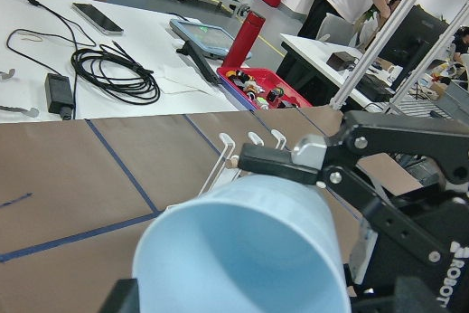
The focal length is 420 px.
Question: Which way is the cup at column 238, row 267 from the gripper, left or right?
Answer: left

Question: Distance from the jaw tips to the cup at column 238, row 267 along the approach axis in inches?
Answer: 2 inches

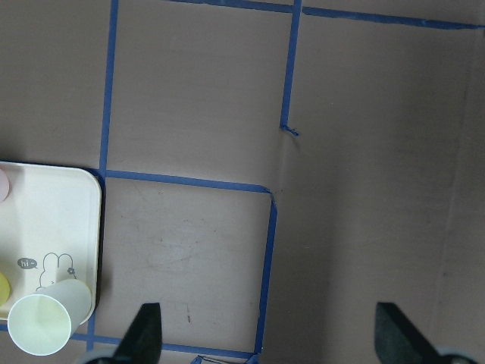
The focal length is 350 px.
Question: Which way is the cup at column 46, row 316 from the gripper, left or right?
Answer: left

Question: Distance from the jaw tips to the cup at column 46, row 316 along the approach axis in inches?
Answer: 12 inches

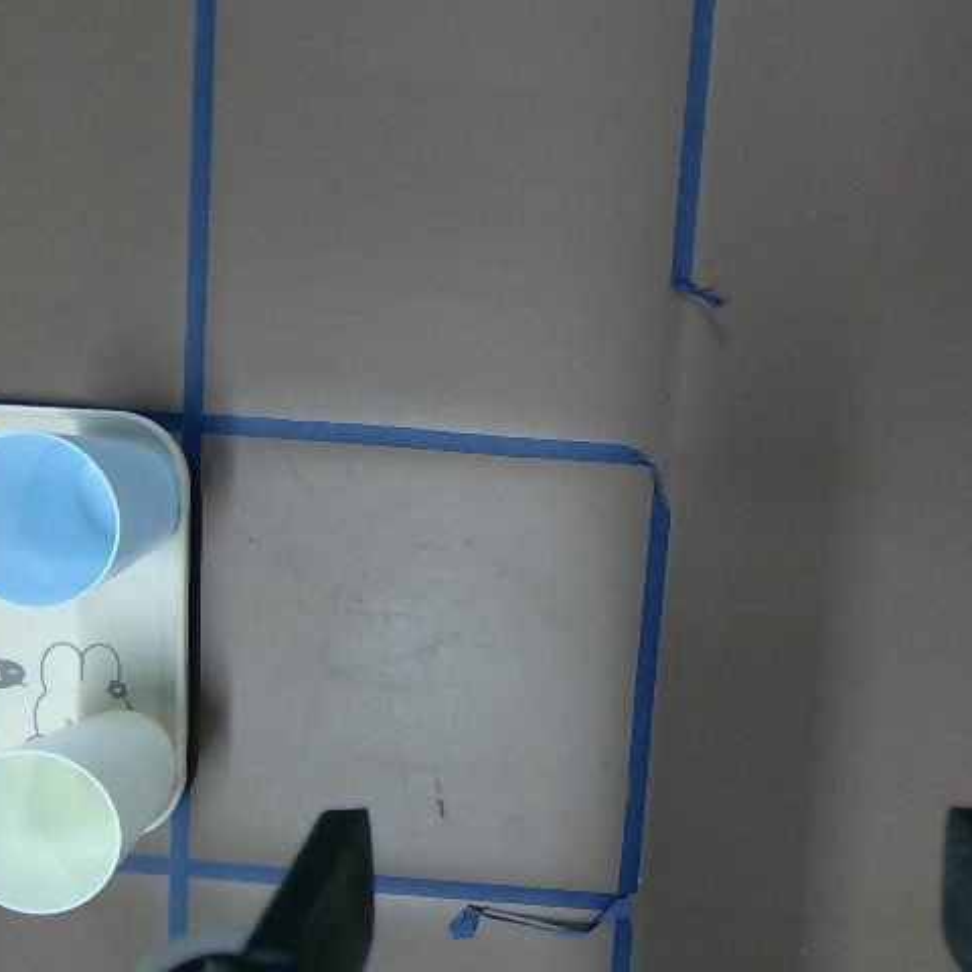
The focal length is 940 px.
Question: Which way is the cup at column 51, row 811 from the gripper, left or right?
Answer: left

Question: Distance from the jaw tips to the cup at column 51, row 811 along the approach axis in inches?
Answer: 12 inches

